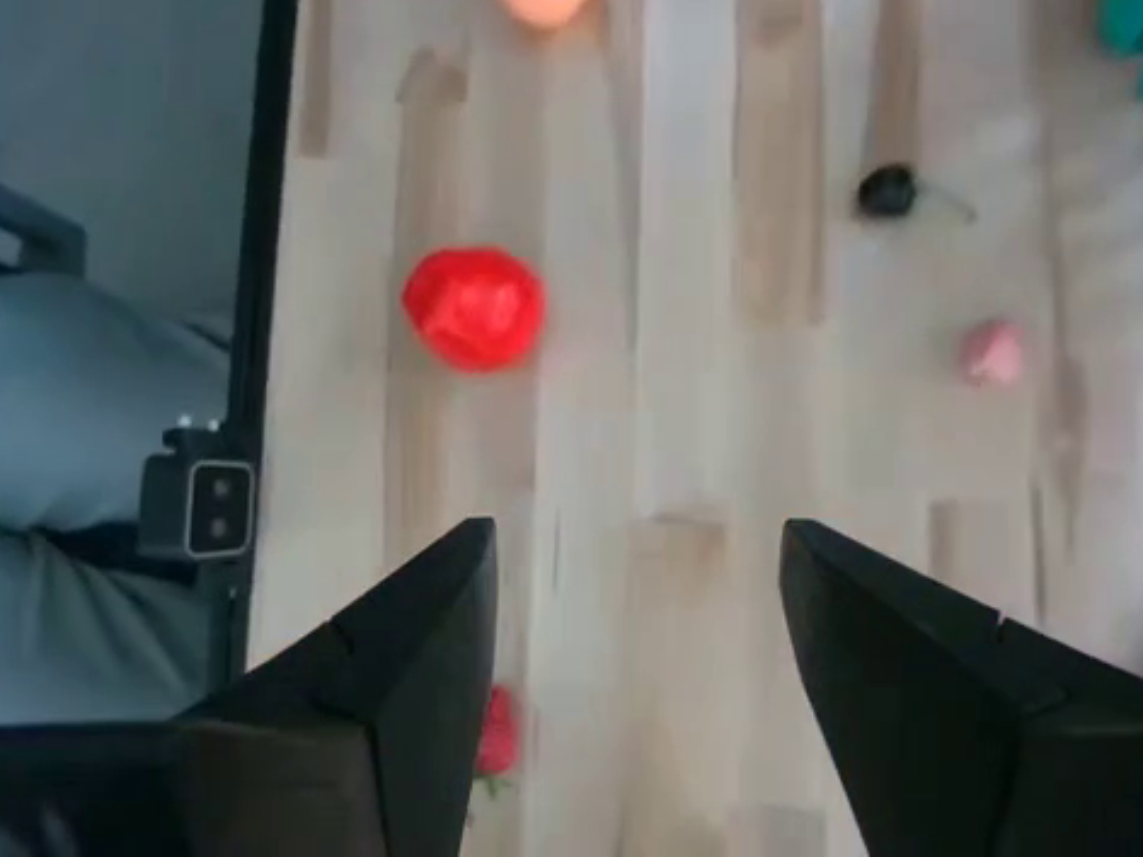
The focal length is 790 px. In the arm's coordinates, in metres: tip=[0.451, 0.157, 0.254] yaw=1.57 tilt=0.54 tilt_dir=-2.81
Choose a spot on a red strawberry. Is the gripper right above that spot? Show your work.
Red strawberry: at (504, 749)
Going straight down, the gripper lands at: (719, 542)
Error right in the picture ≈ -0.098 m
Error up in the picture ≈ -0.094 m
Picture right, in the arm's axes = (cos(yaw), sin(yaw)) = (cos(1.57), sin(1.57)) = (0.001, 1.000)
Picture up, in the arm's axes = (-sin(yaw), cos(yaw)) = (-1.000, 0.001)
Move = error right · picture right + error up · picture up = -0.098 · (0.001, 1.000) + (-0.094) · (-1.000, 0.001) = (0.094, -0.098) m
Goal = tip + move = (0.451, 0.157) + (0.094, -0.098) = (0.545, 0.059) m
Distance to move = √(0.094² + (-0.098)²) = 0.136 m
Lined up (within 0.02 m)? 0.136 ≥ 0.02, so no
